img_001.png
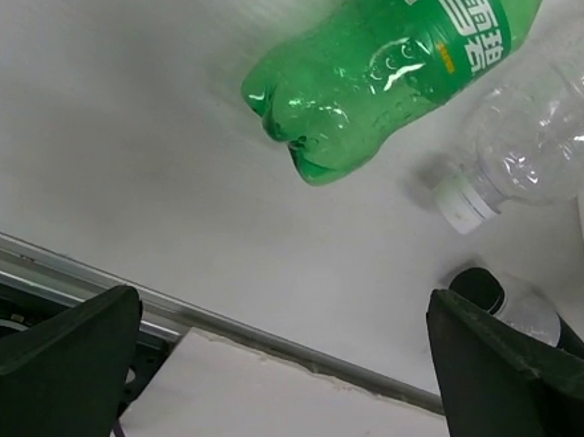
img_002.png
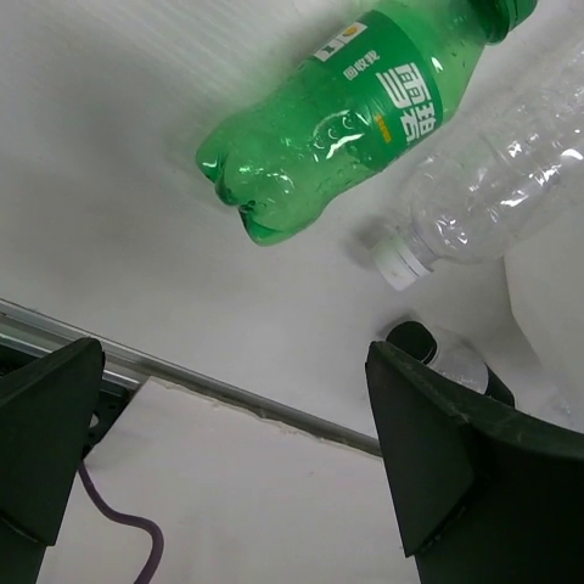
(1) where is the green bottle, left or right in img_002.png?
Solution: right
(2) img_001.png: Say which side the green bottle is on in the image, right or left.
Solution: right
